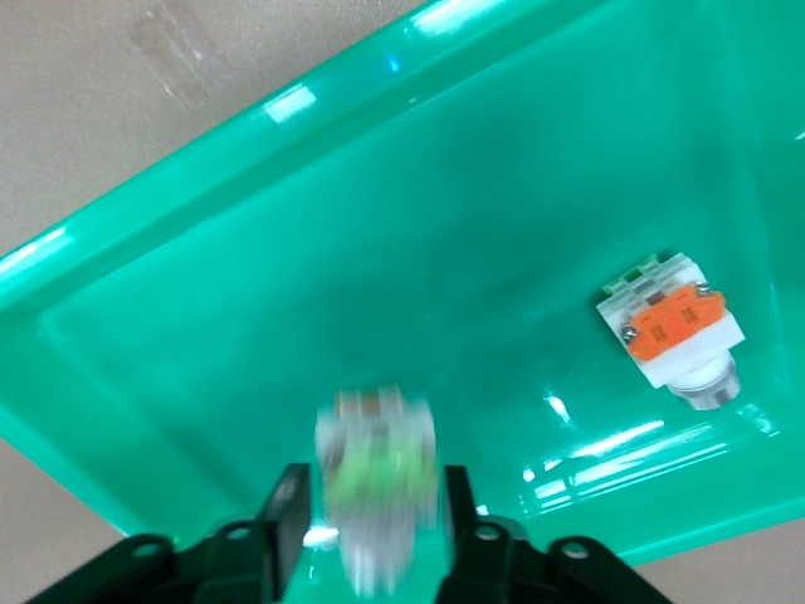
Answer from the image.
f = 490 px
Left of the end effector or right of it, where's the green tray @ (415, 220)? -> Right
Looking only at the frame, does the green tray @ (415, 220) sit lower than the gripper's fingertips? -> Nope
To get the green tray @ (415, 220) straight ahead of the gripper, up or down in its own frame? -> Up
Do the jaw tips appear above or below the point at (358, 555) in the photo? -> Above
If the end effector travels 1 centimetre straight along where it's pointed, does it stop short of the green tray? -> Yep
